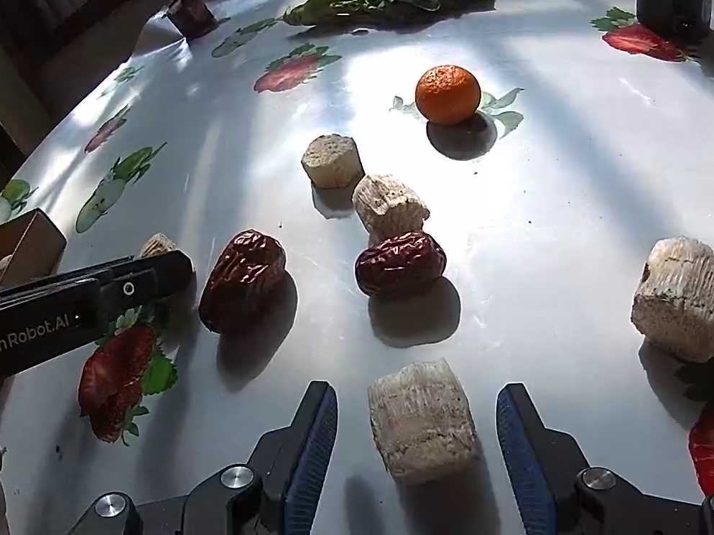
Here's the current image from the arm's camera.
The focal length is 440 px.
**If the arm reached for the image centre instead of the dates, which way would it need to shift to reach the dates, left or right?**
left

**From the camera's viewpoint, would 'go right of the cut chunks' be a good hint for finding the dates?**
no

**First claim: the dates is nearer the camera than the cut chunks. Second claim: the cut chunks is nearer the camera than the dates. Which is false, the first claim or the second claim?**
the first claim

**Suppose you skip the cut chunks except when it is nearer the camera than the mandarin at (447, 93). Do you skip the cut chunks?**
no

